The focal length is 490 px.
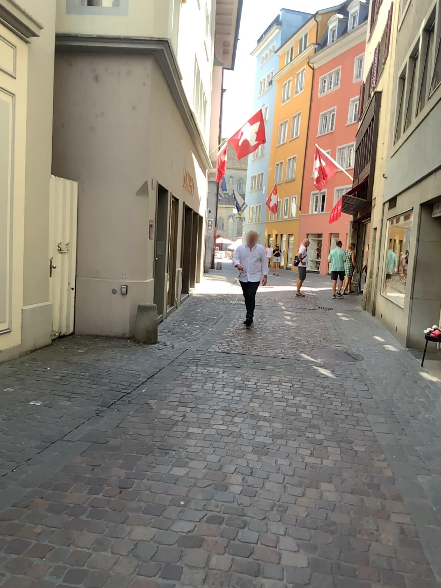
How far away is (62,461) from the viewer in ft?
10.1

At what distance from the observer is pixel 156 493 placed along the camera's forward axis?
2.72 meters

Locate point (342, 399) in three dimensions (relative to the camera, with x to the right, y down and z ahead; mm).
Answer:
(1170, 1040, 4734)

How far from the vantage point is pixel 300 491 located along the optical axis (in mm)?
2863

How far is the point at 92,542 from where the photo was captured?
226cm

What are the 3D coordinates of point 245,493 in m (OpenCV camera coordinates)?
(0.14, 1.14, 2.78)

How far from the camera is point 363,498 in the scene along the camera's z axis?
2844 mm

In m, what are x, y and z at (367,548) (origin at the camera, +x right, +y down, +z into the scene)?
(0.70, 1.23, 2.35)

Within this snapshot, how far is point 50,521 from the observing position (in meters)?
2.41

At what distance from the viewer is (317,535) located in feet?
7.97

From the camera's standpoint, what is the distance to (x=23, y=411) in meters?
3.89

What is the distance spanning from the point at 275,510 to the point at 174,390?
2.18 m

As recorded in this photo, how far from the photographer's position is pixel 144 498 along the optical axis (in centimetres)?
266

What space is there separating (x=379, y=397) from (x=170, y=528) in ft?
10.2
